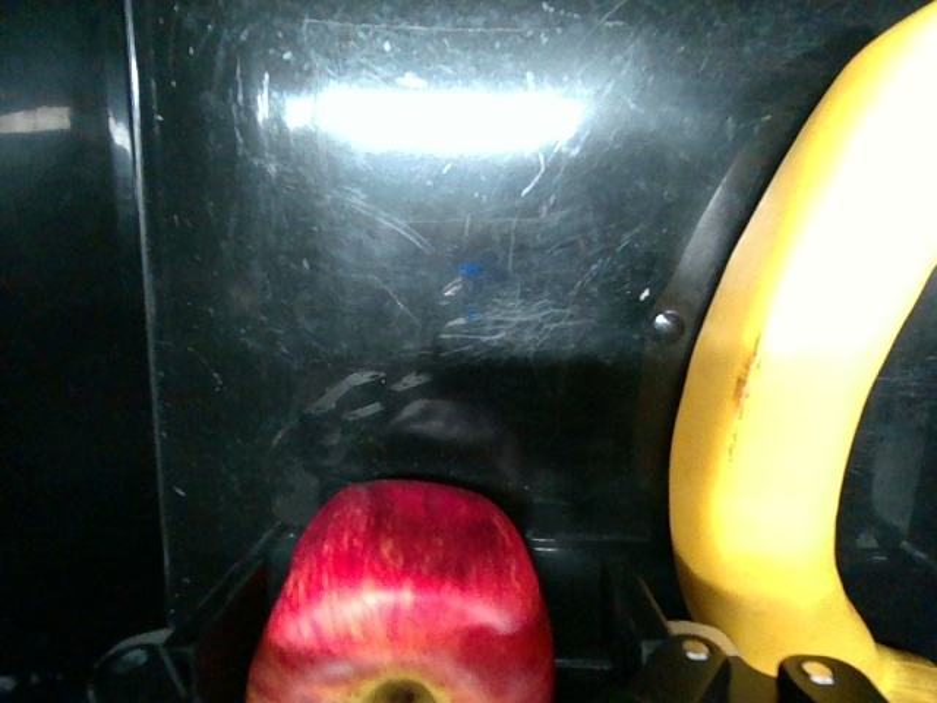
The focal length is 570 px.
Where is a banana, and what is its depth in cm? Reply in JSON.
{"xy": [792, 382], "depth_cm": 12.6}
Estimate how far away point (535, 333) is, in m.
0.159
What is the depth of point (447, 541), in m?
0.128
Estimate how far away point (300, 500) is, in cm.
17.0
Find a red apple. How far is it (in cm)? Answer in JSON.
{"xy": [401, 571], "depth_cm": 11.7}
